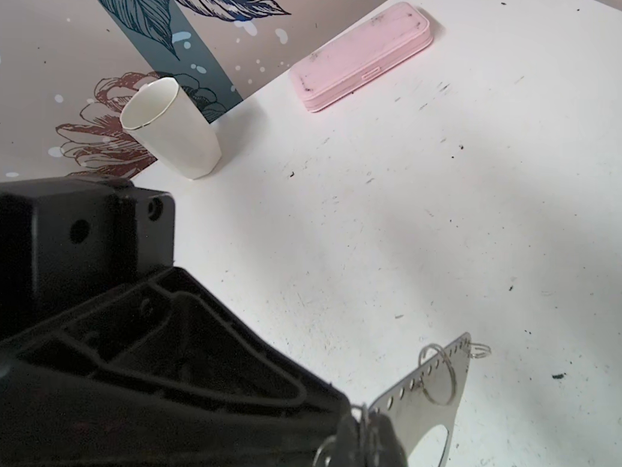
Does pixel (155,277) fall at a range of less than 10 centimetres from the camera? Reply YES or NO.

NO

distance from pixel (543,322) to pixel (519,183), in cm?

13.4 centimetres

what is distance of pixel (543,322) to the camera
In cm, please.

31.6 centimetres

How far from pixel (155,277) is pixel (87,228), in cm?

2.5 centimetres

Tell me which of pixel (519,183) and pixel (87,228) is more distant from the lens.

pixel (519,183)

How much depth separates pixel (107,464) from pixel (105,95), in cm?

54.4 centimetres

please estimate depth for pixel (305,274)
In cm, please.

44.1 centimetres

